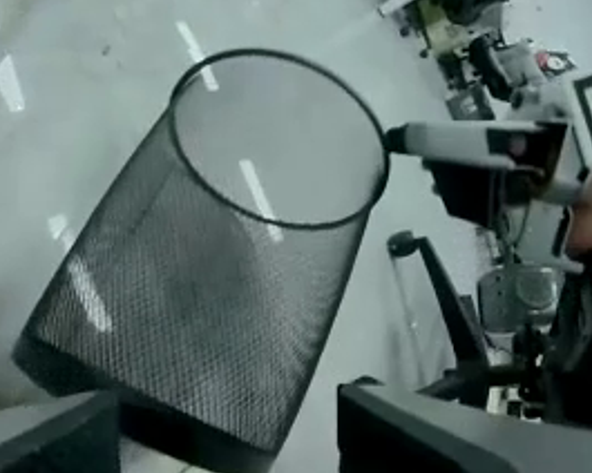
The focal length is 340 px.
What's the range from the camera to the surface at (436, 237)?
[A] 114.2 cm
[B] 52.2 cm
A

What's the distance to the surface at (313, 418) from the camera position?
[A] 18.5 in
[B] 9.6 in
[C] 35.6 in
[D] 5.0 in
A

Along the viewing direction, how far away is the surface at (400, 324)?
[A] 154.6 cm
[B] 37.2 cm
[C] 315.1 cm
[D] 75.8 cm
D

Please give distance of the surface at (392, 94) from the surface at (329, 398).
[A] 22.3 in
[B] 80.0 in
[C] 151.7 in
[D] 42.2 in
D

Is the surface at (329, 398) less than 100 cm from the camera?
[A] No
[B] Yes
B

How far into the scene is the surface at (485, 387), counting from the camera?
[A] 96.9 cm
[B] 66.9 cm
B

